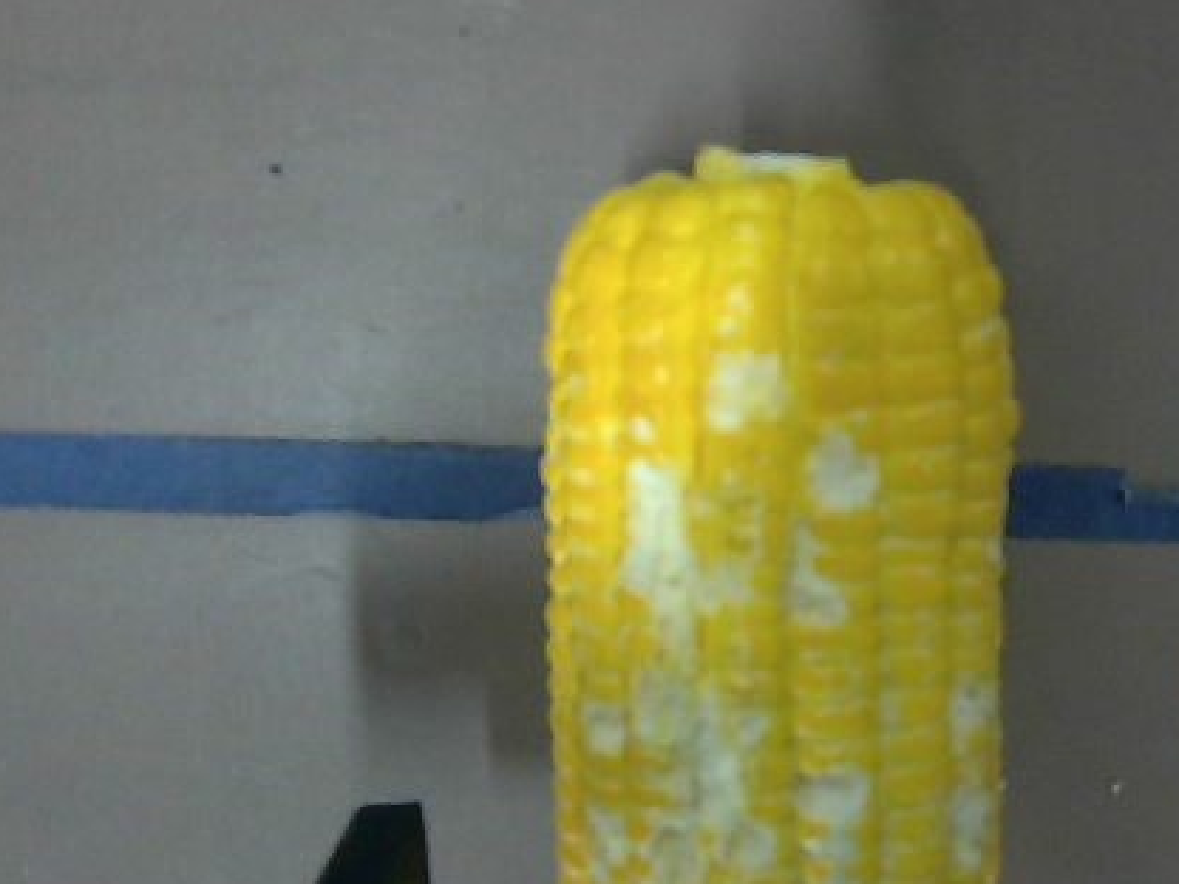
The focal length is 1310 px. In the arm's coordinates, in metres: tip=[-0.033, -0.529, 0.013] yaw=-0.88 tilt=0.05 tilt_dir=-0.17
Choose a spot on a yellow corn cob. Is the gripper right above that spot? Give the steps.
Yellow corn cob: pixel (780, 347)
Going straight down, the gripper lands at: (818, 830)
Error right in the picture ≈ -0.006 m
Error up in the picture ≈ 0.062 m
Picture right, in the arm's axes = (cos(yaw), sin(yaw)) = (cos(-0.88), sin(-0.88)) = (0.637, -0.771)
Picture up, in the arm's axes = (-sin(yaw), cos(yaw)) = (0.771, 0.637)
Move = error right * picture right + error up * picture up = -0.006 * (0.637, -0.771) + 0.062 * (0.771, 0.637) = (0.044, 0.044) m
New position = tip + move = (-0.033, -0.529) + (0.044, 0.044) = (0.011, -0.485) m
Length of the move = sqrt(0.044^2 + 0.044^2) = 0.062 m
Lined up (within 0.02 m)? 0.062 >= 0.02, so no
